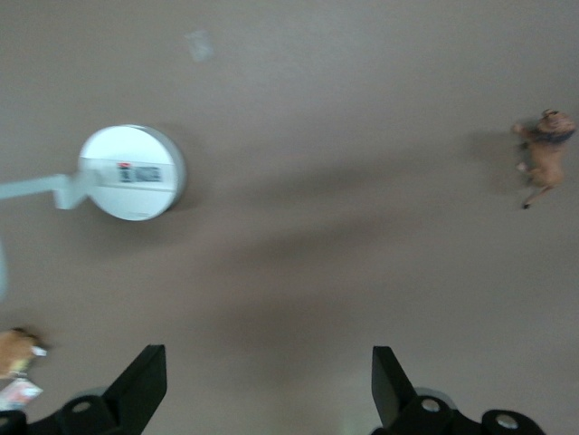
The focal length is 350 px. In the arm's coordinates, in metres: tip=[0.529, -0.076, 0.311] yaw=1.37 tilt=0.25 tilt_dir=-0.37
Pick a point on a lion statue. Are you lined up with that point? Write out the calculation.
Lion statue: at (543, 155)
Where the gripper would land: (294, 190)
Gap right in the picture: about 0.310 m
Gap up in the picture: about 0.044 m
Picture right, in the arm's axes = (cos(yaw), sin(yaw)) = (cos(1.37), sin(1.37)) = (0.199, 0.980)
Picture up, in the arm's axes = (-sin(yaw), cos(yaw)) = (-0.980, 0.199)
Move = gap right * picture right + gap up * picture up = 0.310 * (0.199, 0.980) + 0.044 * (-0.980, 0.199) = (0.019, 0.313) m
Target = tip + move = (0.529, -0.076) + (0.019, 0.313) = (0.548, 0.237) m
Length of the move = sqrt(0.019^2 + 0.313^2) = 0.314 m
Lined up (within 0.02 m)? 0.314 >= 0.02, so no
